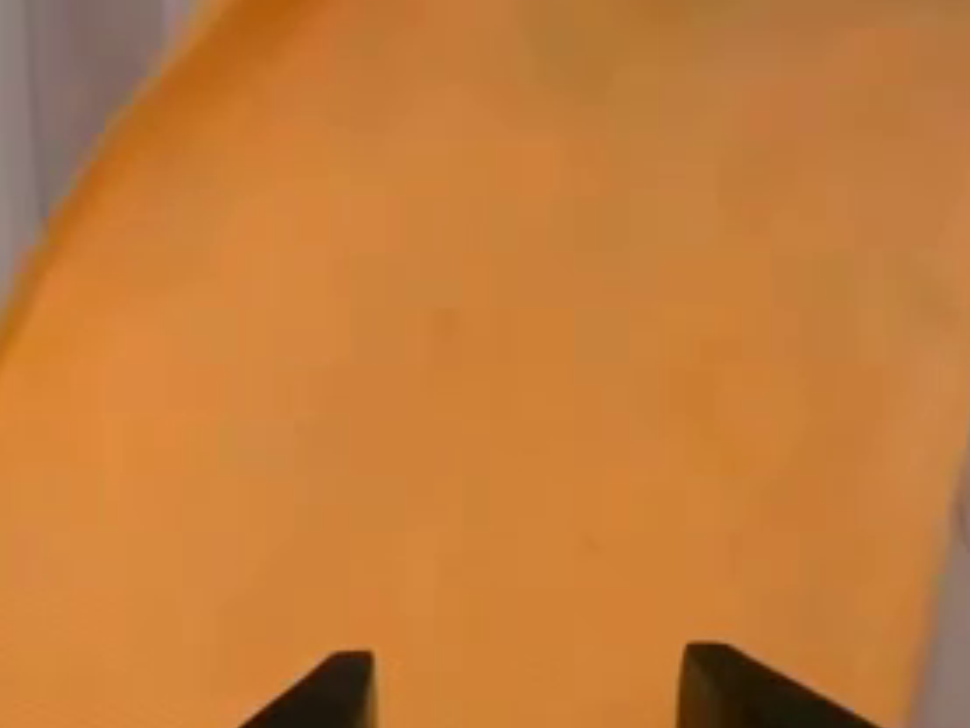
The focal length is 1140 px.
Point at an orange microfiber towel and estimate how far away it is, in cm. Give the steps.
Location: (481, 379)
Endpoints: (15, 299), (938, 562)
Span in the image = √((938 - 15)² + (562 - 299)²) = 960 px
Physical span ≈ 19.4 cm
Depth = focal length × physical span / span in the image = 1140 × 19.4 / 960 = 23.0 cm
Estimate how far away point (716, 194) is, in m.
0.234
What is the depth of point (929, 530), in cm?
20.4
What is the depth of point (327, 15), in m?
0.264
